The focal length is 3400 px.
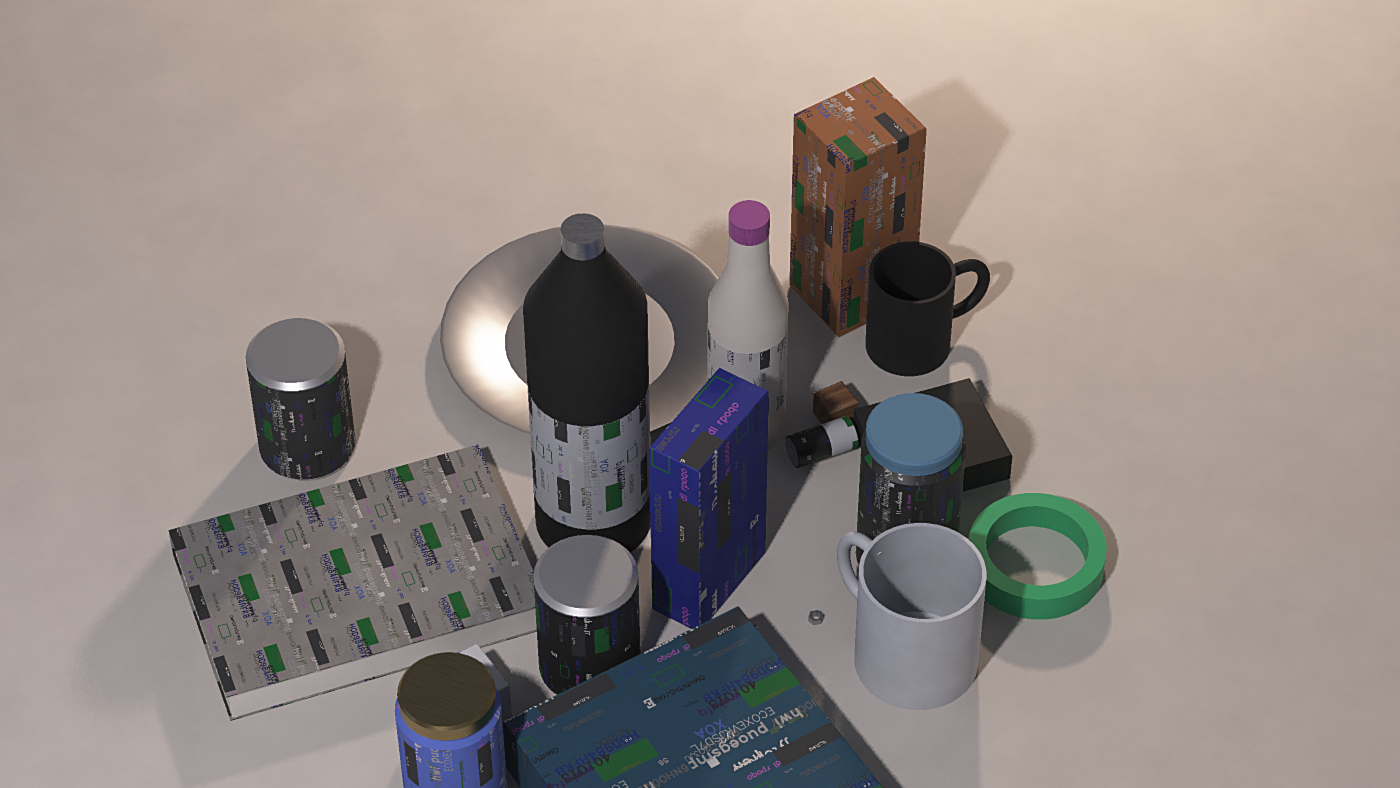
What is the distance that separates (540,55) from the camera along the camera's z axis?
2917 millimetres

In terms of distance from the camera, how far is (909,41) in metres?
2.93

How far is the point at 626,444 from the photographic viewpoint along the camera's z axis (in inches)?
96.72

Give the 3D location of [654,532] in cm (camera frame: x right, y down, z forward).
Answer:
(-3.3, 9.9, 244.4)

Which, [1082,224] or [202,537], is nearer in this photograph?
[202,537]

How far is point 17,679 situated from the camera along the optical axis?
247.1 centimetres

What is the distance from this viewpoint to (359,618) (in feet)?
8.11

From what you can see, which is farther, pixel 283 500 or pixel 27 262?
pixel 27 262

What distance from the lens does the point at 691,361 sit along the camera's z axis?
2665mm

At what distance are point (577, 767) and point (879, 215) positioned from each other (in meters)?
0.53

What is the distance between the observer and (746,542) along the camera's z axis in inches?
98.56

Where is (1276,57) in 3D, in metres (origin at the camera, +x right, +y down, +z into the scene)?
(0.494, -0.288, 2.914)

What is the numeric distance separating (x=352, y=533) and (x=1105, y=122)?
30.00 inches

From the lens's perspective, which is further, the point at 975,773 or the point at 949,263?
the point at 949,263

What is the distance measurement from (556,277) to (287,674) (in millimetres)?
352

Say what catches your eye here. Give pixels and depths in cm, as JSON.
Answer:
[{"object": "box", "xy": [708, 498], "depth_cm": 239.9}, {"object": "cube", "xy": [834, 403], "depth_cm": 261.5}]

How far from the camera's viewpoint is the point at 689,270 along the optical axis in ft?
8.94

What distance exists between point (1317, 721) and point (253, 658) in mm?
766
